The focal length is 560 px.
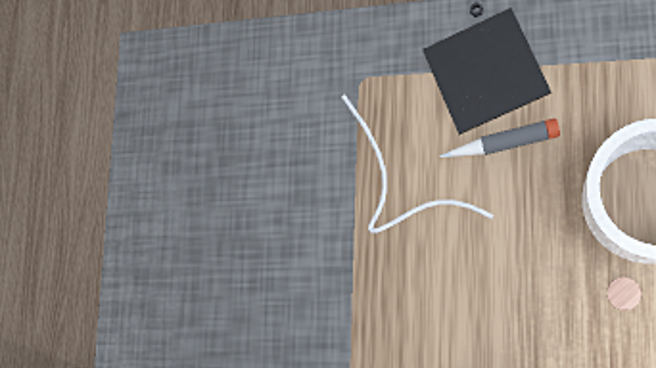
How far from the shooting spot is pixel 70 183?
69.75 inches

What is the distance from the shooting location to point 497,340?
393 mm

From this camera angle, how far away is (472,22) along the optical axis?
45.0cm

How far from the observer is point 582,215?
38.7 centimetres

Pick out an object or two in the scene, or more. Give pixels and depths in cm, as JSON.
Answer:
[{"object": "marker", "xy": [509, 138], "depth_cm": 40.4}, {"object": "coin", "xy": [624, 294], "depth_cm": 36.3}]

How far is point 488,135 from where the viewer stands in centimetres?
41.4
